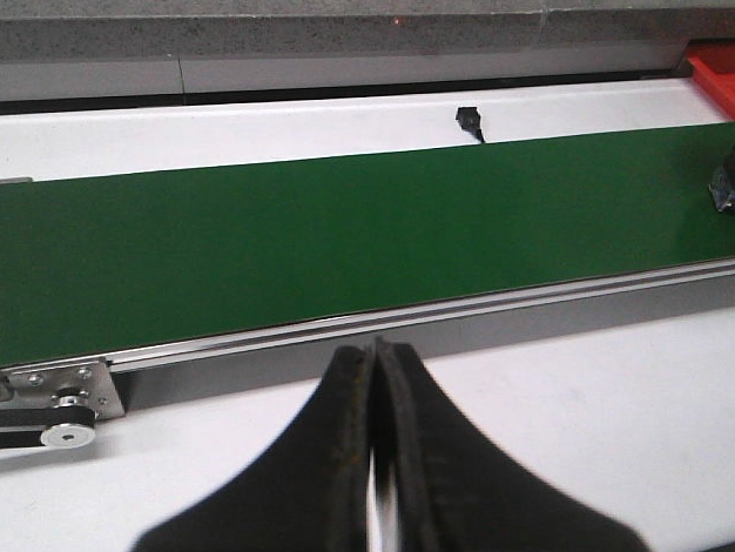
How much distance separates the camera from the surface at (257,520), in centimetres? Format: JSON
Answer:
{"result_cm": 6.2}
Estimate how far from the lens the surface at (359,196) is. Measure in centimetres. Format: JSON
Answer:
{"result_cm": 42.0}
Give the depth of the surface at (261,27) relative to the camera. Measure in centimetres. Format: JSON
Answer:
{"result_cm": 52.7}
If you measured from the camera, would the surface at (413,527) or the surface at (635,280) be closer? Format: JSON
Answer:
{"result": "surface at (413,527)"}
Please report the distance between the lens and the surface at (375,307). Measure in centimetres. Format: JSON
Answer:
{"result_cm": 35.9}
